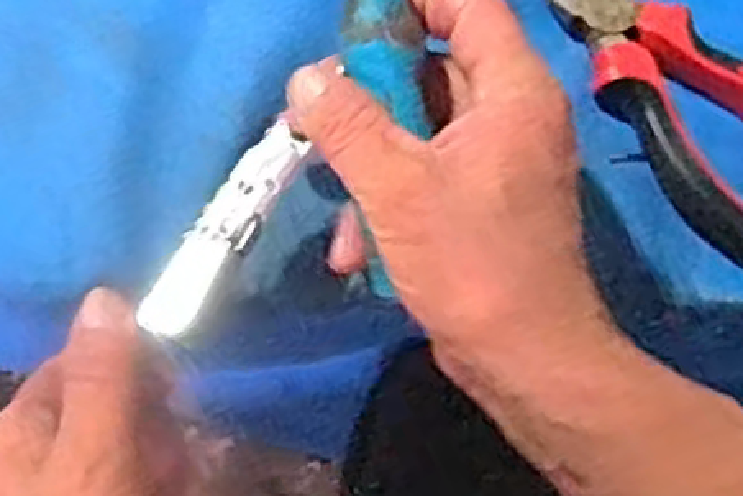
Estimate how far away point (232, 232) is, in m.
0.359
